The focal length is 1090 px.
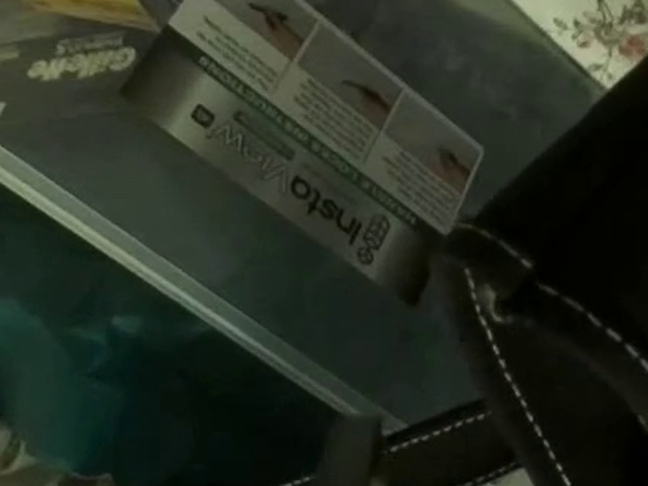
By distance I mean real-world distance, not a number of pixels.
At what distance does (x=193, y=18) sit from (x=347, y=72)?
73mm

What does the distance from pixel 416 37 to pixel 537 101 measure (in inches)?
3.46

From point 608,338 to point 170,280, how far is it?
0.699ft

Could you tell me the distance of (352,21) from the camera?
0.521 m

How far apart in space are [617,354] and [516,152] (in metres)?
0.326

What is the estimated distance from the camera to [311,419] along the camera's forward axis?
527 millimetres

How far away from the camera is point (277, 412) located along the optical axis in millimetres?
522

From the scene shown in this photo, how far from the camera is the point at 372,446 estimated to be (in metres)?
0.144

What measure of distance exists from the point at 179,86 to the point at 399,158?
0.344 feet

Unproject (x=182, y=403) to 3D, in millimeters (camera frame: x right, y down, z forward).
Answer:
(-63, 73, 503)

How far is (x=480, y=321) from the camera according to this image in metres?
0.259

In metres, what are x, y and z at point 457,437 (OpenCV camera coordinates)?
(0.045, 0.066, 0.364)

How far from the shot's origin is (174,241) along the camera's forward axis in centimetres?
42.6

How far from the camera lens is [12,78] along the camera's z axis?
1.430ft

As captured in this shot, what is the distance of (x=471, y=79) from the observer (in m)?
0.563

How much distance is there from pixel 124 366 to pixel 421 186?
15.5 cm

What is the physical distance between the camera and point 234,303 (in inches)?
16.84

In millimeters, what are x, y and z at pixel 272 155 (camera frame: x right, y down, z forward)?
(-20, -36, 469)
